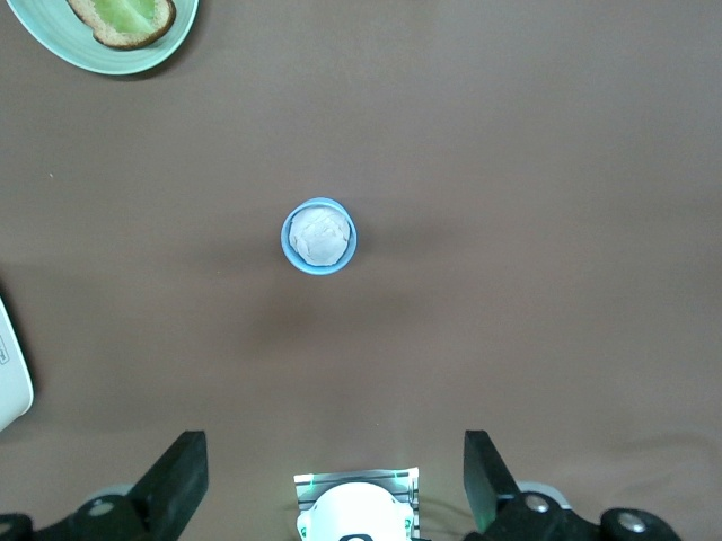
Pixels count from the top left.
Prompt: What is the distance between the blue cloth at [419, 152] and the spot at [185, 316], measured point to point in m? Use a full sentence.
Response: I can't answer that: there isn't a blue cloth in the photo.

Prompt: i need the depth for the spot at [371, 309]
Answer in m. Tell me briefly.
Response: The depth at the spot at [371, 309] is 0.598 m.

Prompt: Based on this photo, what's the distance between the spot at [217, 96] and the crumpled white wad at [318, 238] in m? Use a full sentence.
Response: The direct distance between the spot at [217, 96] and the crumpled white wad at [318, 238] works out to 0.204 m.

